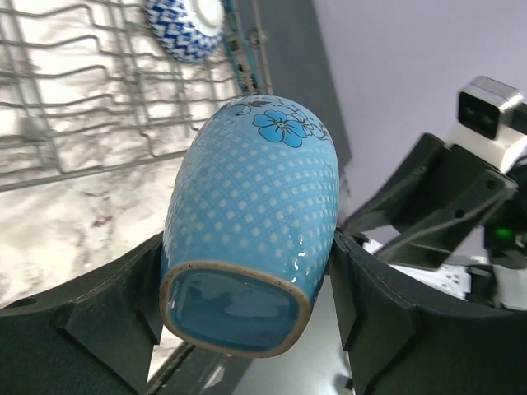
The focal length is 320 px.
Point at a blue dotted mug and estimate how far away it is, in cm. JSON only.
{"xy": [251, 221], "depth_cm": 10.5}
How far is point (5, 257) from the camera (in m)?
0.298
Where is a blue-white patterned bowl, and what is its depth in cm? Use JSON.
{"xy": [188, 25], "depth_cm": 41.0}
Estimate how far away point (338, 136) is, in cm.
79.0
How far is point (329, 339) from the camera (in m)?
0.824
